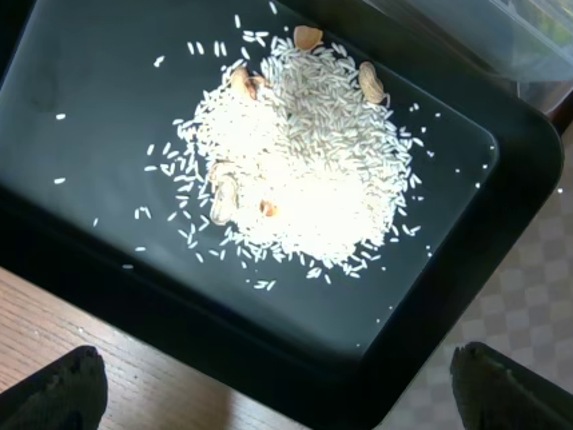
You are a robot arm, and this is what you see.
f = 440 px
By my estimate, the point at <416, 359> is 22.3 cm from the camera.
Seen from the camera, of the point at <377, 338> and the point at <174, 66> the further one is the point at <377, 338>.
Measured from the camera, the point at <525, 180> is 21.3 cm away.
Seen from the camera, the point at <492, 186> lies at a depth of 23.1 cm.
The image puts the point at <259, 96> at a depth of 22.1 cm.
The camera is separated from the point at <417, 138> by 22.8 cm.
